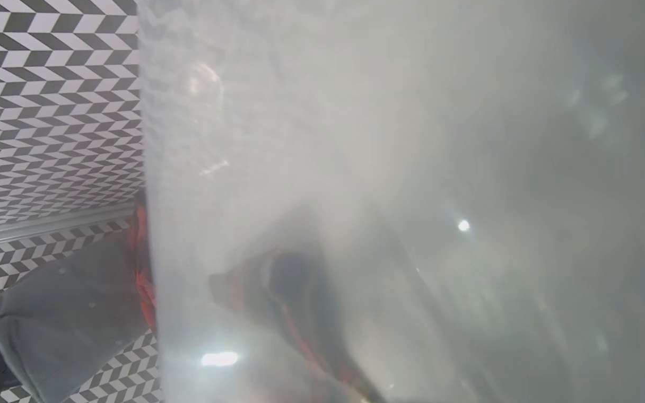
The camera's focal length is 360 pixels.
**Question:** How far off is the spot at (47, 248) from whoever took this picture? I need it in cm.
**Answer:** 73.7 cm, roughly.

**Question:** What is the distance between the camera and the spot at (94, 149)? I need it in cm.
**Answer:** That's 58.6 cm.

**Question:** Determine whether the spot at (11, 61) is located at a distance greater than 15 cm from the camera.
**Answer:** yep

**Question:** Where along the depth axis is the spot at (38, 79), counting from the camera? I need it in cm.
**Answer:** It's about 39.8 cm away.

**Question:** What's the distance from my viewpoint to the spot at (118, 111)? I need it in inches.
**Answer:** It's about 20.2 in away.

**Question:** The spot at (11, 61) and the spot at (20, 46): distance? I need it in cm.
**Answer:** Around 2.7 cm.

